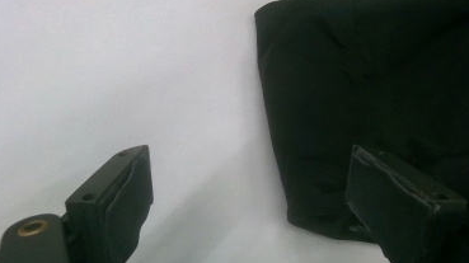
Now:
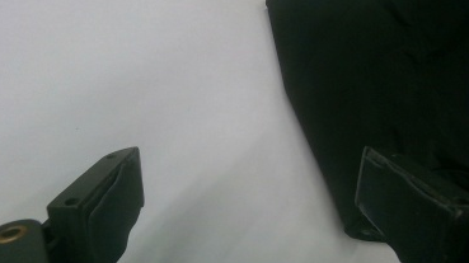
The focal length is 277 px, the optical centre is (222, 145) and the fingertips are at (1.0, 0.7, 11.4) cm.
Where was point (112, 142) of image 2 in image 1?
[117, 145]
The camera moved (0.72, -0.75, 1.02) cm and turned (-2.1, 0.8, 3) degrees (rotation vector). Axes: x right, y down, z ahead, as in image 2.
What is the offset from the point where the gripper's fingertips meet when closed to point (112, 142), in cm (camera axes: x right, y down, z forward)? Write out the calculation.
Match in image 1: (117, 145)
Lens distortion: small
Without the rotation = (117, 145) rotated by (2.1, -0.8, -3) degrees = (112, 140)
Parallax in y = 140 - 142 = -2 px, too small to triangulate
Depth by eye ≈ 14.8 cm
Right of the camera = (x - centre x) * depth / focal length = (112 - 222) * 14.8 / 277 = -5.9 cm
Down from the camera = (y - centre y) * depth / focal length = (142 - 145) * 14.8 / 277 = -0.2 cm
Offset = (right, down, depth) - fingertips = (-5.9, -0.2, 14.8) - (1.0, 0.7, 11.4) = (-6.9, -0.9, 3.4) cm
Is that point where the fingertips would close? no
